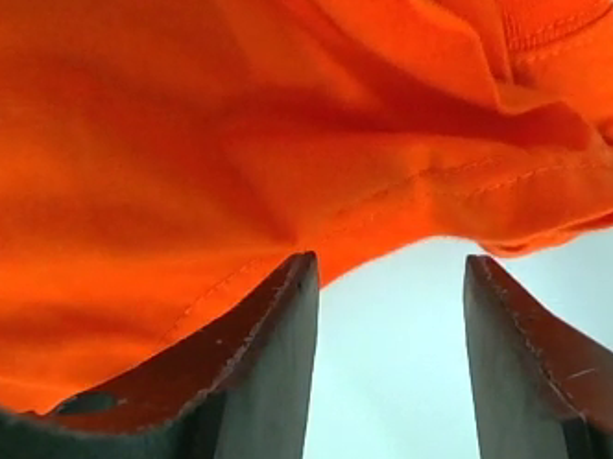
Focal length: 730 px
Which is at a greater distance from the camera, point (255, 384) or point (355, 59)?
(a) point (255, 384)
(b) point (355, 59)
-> (b)
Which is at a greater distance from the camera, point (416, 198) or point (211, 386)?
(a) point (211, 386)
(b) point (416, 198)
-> (b)
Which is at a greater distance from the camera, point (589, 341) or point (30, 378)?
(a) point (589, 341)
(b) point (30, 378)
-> (b)
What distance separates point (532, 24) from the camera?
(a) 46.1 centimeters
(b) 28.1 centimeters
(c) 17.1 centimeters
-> (c)
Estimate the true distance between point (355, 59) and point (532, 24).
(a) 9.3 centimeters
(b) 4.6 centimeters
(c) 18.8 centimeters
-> (b)
